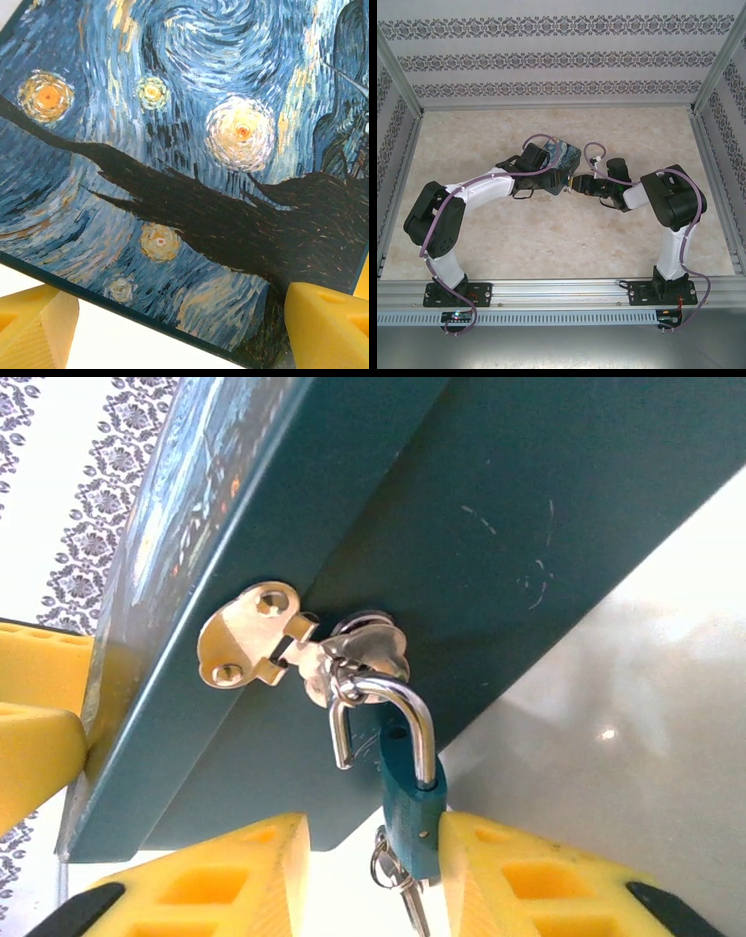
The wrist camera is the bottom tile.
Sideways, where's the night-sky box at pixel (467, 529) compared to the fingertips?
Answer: 1.5 cm to the right.
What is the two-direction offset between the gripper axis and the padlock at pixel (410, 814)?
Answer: Jog 0.7 cm to the right and 0.5 cm up.
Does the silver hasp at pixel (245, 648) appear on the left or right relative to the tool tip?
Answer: Left.
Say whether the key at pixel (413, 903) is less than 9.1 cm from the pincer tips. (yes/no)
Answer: yes
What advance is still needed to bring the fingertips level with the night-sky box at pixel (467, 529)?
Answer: About 0.9 cm along the axis.
